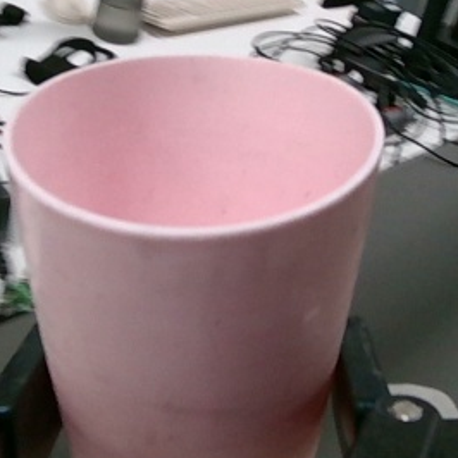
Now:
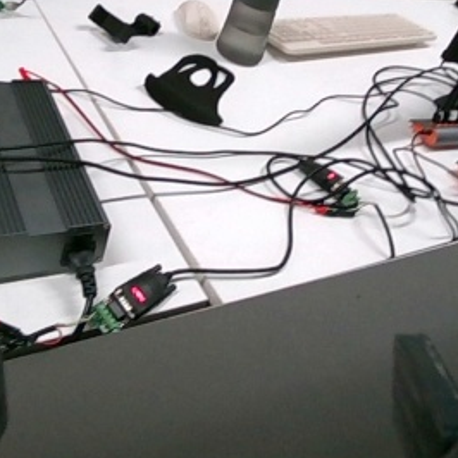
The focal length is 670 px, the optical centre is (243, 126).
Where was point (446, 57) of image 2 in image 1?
[327, 5]
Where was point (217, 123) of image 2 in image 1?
hidden
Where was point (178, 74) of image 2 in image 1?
[56, 57]
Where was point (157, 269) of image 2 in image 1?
hidden
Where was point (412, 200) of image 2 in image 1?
hidden
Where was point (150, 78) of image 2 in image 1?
[28, 62]
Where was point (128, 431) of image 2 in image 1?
hidden
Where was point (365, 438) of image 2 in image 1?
hidden
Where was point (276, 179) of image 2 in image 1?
hidden
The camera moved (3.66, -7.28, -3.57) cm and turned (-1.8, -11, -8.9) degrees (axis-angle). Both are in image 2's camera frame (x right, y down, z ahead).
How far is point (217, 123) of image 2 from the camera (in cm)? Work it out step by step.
Match in image 1: hidden, so can't triangulate
Depth ≈ 91.4 cm
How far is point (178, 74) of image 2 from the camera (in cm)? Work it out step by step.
Match in image 1: (56, 57)
Lens distortion: small
Corrected for the turn = (56, 57) rotated by (1.8, 11, 8.9) degrees = (202, 21)
Shift in y = 21 - 74 = -53 px
Pixels from centre = 21 - 126 = -105 px
Depth = (focal length * move down - pixels from centre * move ahead) / shift = (670 * (-7.28) - (-105) * (-3.57)) / (-53) = (-4877.6 - 374.85) / (-53) = -5252.45 / (-53) = 99.1 cm
